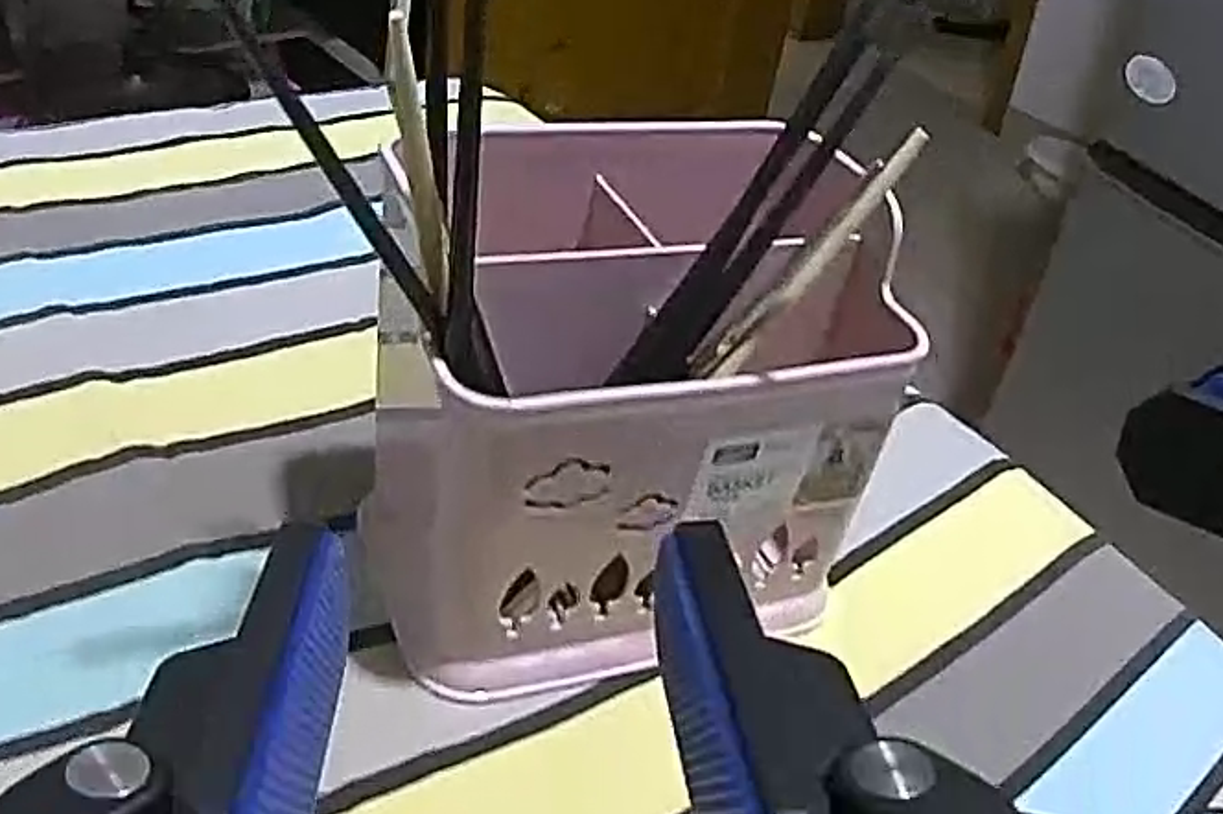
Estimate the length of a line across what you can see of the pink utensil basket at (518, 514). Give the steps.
Physical span ≈ 17.2 cm
Opposite edges: (639, 123), (646, 665)
Span in pixels = sqrt((646 - 639)^2 + (665 - 123)^2) = 542 px
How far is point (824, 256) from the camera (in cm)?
28.4
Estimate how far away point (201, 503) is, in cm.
37.3
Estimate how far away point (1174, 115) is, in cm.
102.4
